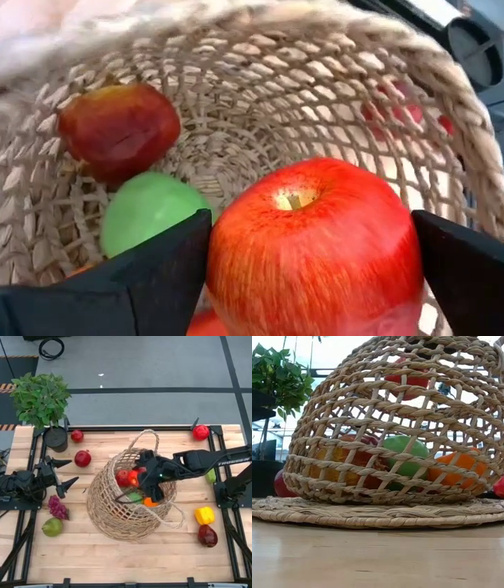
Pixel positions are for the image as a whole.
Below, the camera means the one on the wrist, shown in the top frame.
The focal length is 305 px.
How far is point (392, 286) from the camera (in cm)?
7.9
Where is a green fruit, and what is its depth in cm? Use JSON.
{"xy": [143, 213], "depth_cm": 20.8}
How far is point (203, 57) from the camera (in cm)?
26.7
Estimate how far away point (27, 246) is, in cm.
23.0
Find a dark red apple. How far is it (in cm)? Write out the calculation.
Pixel: (118, 129)
Opposite edges: (72, 154), (170, 102)
Size in the image = sqrt((170 - 72)^2 + (154 - 102)^2) = 111 px
Physical size: about 8.3 cm
Distance = focal length * physical size / size in the image = 305 * 8.3 / 111 = 22.8 cm
